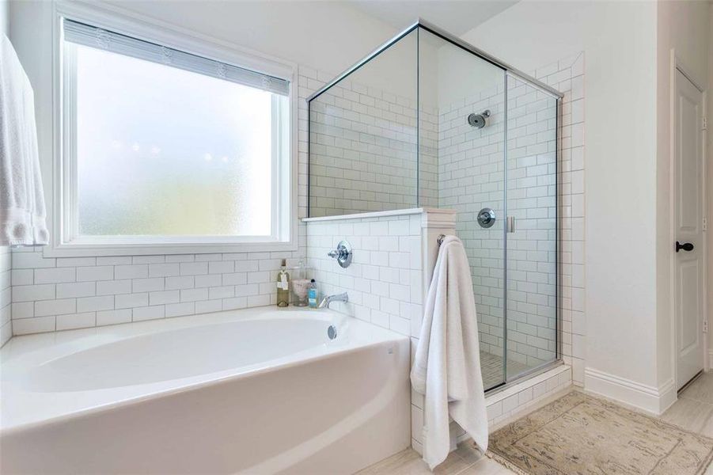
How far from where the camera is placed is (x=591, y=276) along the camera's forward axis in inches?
83.0

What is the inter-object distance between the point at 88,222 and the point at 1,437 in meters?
1.27

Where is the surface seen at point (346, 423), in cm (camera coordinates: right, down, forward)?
(-4, 77, 137)

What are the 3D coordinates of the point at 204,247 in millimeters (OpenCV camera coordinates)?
(-927, 60, 2004)

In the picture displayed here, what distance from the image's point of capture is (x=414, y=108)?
2254 millimetres

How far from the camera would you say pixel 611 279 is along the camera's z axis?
2.01 metres

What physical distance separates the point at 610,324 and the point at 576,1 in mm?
2125

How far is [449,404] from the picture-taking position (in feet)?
4.68

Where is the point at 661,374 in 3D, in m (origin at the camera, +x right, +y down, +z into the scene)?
(1.73, 0.77, 1.86)

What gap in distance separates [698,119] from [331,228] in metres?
2.64

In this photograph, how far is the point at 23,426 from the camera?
829 mm

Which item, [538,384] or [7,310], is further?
[538,384]

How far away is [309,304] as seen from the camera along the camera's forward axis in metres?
2.20

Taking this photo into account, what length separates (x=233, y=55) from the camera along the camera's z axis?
2090 millimetres

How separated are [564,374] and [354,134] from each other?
217 cm

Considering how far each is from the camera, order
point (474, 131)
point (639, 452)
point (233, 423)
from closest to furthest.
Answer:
point (233, 423)
point (639, 452)
point (474, 131)

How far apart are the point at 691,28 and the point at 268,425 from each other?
3.41 metres

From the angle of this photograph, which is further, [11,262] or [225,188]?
[225,188]

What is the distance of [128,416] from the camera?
95 centimetres

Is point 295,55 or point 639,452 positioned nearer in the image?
point 639,452

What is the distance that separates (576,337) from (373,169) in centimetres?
179

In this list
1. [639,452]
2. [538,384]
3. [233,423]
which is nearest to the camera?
[233,423]

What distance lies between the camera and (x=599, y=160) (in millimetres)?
2064
